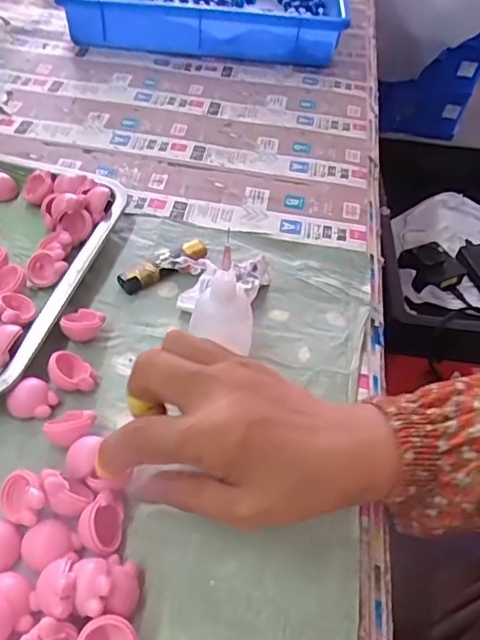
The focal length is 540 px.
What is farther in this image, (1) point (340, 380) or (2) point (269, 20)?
(2) point (269, 20)

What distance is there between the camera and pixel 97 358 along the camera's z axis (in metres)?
0.390

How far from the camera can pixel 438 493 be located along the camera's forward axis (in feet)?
0.971

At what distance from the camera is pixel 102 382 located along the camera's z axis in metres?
0.378

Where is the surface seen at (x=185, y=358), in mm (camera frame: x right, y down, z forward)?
(-30, 22, 295)

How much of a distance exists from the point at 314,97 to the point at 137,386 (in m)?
0.503

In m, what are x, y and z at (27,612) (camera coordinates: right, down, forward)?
(-0.110, 0.151, 0.268)

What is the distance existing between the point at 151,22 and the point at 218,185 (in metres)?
0.283

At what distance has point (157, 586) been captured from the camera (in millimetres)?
291

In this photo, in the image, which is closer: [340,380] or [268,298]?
[340,380]

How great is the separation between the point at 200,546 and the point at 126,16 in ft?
2.047

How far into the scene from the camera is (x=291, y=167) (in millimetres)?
570

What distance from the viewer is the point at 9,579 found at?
274 millimetres

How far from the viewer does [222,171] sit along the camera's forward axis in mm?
555

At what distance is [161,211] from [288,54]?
0.332 metres

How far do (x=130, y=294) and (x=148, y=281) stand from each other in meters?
0.018

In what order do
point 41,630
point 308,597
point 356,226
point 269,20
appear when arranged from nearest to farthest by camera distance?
point 41,630
point 308,597
point 356,226
point 269,20

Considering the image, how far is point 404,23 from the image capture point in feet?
4.236

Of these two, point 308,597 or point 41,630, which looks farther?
point 308,597

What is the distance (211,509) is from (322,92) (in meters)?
0.548

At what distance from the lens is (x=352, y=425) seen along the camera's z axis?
11.79 inches

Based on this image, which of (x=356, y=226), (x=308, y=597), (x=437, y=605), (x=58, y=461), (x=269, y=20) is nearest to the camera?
(x=308, y=597)

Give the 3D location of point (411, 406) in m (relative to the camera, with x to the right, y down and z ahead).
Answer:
(0.097, 0.050, 0.314)
